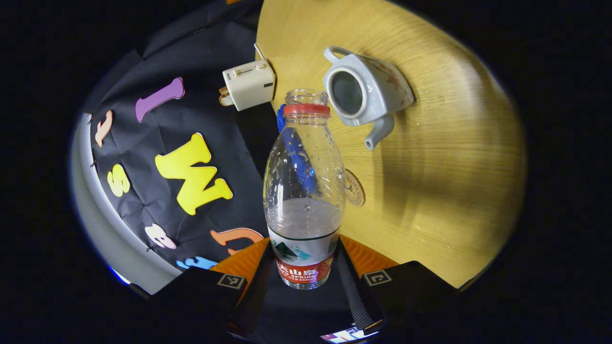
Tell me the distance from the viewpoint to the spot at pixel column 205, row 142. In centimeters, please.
~56.2 cm.
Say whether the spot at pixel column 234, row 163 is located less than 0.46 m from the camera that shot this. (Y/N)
N.
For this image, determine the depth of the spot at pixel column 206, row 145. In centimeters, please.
~56.6 cm.
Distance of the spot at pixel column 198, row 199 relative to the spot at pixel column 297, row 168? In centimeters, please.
~72.0 cm.
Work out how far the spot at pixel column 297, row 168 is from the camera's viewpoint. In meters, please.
~0.092 m.
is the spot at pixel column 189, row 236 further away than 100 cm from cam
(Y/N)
N.
